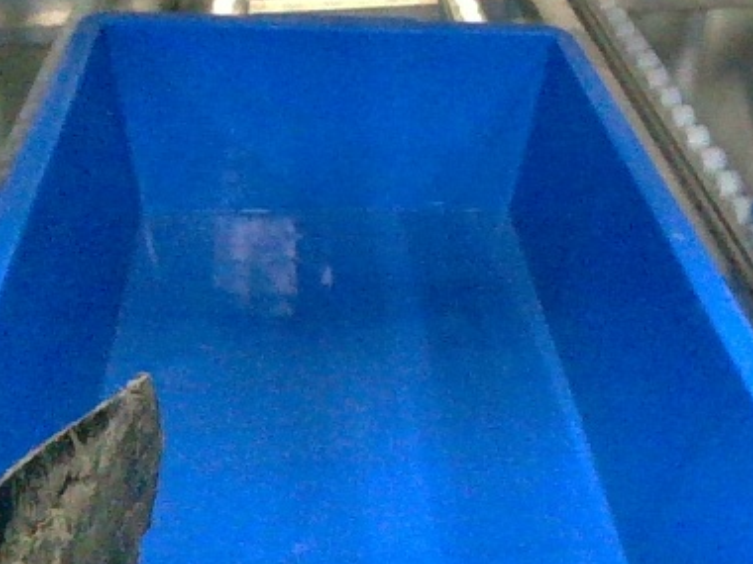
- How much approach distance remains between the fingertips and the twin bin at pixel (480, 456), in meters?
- 0.283 m
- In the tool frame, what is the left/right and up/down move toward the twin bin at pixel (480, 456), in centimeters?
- 3.6 cm to the right, then 30.0 cm down
